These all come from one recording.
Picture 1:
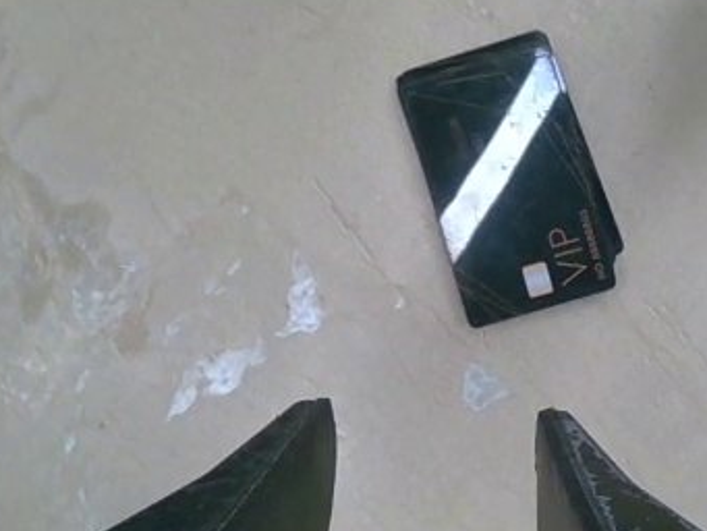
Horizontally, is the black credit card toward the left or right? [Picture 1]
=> right
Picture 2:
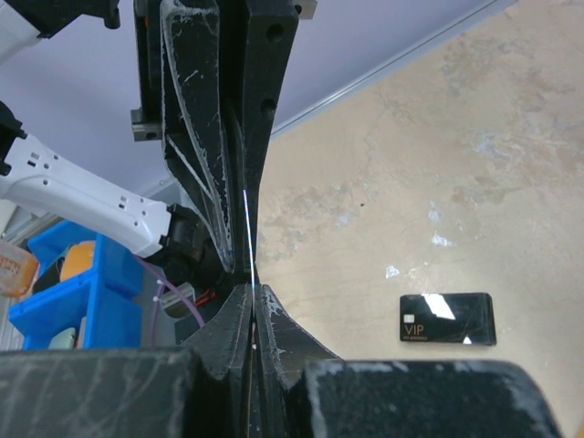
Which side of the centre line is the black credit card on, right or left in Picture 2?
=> right
